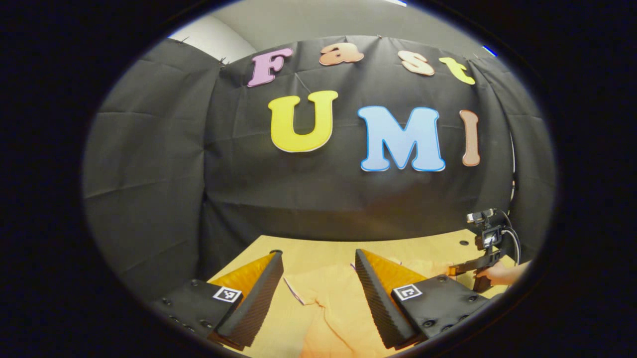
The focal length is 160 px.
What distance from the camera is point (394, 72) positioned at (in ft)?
2.007

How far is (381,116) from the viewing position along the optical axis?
25.65 inches

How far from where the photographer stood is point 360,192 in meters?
0.687

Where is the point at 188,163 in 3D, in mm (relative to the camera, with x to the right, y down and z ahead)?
(-824, -140, 755)

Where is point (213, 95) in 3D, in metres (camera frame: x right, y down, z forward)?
(-0.819, -0.776, 0.855)

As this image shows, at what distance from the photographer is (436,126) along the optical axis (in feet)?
1.930

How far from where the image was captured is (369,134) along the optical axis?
2.205 feet

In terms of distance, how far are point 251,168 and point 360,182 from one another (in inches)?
22.14

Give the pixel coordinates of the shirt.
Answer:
[328,303]

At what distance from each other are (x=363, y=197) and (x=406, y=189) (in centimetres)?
21.0

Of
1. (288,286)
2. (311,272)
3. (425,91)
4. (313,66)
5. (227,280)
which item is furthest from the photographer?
(313,66)

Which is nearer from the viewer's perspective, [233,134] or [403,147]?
[403,147]

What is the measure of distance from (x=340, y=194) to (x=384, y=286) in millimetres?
627

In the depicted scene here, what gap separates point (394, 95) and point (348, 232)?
2.686ft

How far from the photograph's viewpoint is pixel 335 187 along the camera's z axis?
704 mm

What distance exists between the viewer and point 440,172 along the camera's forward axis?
606 millimetres

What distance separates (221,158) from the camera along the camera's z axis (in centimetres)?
84.2

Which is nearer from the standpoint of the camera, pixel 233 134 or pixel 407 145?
pixel 407 145
